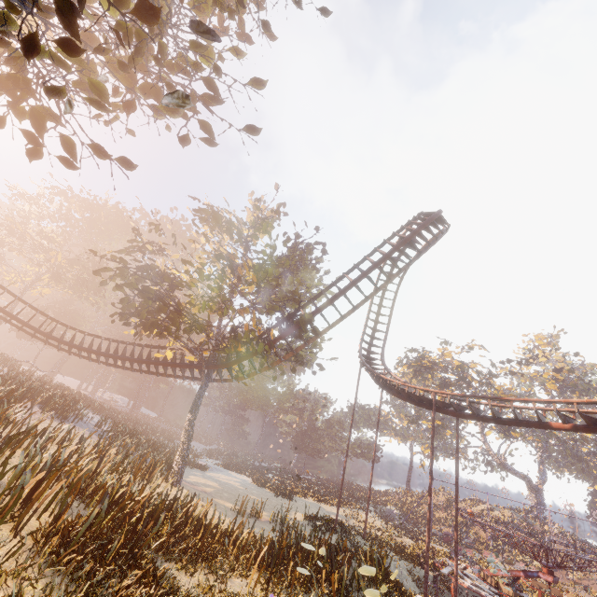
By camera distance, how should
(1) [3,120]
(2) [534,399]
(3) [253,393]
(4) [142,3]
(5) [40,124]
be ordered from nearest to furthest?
(4) [142,3] → (1) [3,120] → (5) [40,124] → (2) [534,399] → (3) [253,393]

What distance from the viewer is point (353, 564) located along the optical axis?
536 inches

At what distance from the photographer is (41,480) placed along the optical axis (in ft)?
22.1

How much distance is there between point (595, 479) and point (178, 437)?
76939 millimetres

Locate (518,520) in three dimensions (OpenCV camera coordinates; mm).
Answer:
(29644, 30022, 40281)

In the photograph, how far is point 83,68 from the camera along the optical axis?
4.81m

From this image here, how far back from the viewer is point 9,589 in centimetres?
426

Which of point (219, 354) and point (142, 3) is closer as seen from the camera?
point (142, 3)

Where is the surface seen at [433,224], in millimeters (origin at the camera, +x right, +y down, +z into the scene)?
(8805, -4845, 19500)

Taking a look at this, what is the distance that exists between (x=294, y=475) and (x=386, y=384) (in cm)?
3589

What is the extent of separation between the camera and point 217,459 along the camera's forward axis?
154ft

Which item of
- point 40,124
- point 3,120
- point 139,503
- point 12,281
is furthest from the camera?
point 12,281

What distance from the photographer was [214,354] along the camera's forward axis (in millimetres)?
21438

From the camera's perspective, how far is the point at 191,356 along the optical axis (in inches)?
766

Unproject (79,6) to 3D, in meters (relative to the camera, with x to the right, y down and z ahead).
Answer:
(-2.76, -3.67, 3.76)

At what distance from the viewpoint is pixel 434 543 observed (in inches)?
1222

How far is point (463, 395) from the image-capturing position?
1535 cm

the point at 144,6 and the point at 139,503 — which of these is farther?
the point at 139,503

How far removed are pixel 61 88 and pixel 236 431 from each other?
77488mm

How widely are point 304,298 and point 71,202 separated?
36.0 metres

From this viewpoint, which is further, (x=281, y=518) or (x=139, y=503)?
(x=281, y=518)

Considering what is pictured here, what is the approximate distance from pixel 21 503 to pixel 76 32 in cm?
922

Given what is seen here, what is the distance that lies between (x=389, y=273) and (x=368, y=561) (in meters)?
22.3
